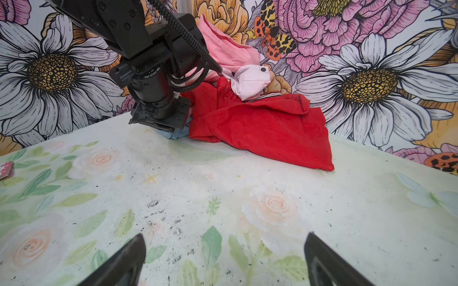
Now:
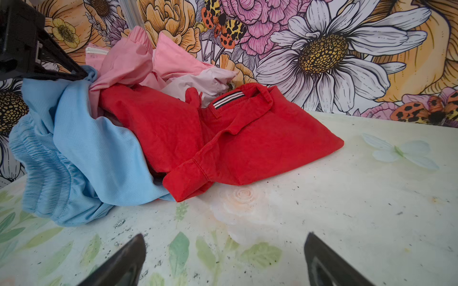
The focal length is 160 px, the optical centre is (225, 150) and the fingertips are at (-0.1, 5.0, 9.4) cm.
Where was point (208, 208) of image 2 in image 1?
[240, 209]
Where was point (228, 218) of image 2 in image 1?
[260, 224]
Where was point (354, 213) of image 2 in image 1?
[389, 249]
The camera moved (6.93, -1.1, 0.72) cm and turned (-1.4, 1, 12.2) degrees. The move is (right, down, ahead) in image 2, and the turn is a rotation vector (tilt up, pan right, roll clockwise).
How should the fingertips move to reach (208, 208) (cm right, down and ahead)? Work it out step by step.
Match in image 1: (240, 209)
Lens distortion: small
Without the rotation = (240, 209) rotated by (1.4, -1, -12.2) degrees = (249, 200)
Parallax in x = 249 − 208 = 41 px
Pixels from centre = 249 − 225 = 24 px
Depth = (focal length × move right − pixels from centre × move ahead) ÷ parallax = (160 × 6.93 − 24 × 0.72) ÷ 41 = (1108.8 − 17.28) ÷ 41 = 1091.52 ÷ 41 = 26.6 cm
Right of the camera ≈ -2.8 cm
Down from the camera ≈ 8.9 cm
From the fingertips = (right, down, depth) − fingertips = (-2.8, 8.9, 26.6) − (-0.1, 5.0, 9.4) = (-2.7, 3.9, 17.2) cm
Is that point where the fingertips would close? no
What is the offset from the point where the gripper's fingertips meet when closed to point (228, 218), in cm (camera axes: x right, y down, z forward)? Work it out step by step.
Match in image 1: (260, 224)
Lens distortion: small
Without the rotation = (260, 224) rotated by (1.4, -1, -12.2) degrees = (271, 210)
Parallax in x = 271 − 228 = 43 px
Pixels from centre = 271 − 225 = 46 px
Depth = (focal length × move right − pixels from centre × move ahead) ÷ parallax = (160 × 6.93 − 46 × 0.72) ÷ 43 = (1108.8 − 33.12) ÷ 43 = 1075.68 ÷ 43 = 25.0 cm
Right of the camera ≈ 0.6 cm
Down from the camera ≈ 9.9 cm
From the fingertips = (right, down, depth) − fingertips = (0.6, 9.9, 25.0) − (-0.1, 5.0, 9.4) = (0.7, 4.9, 15.6) cm
Is that point where the fingertips would close? no
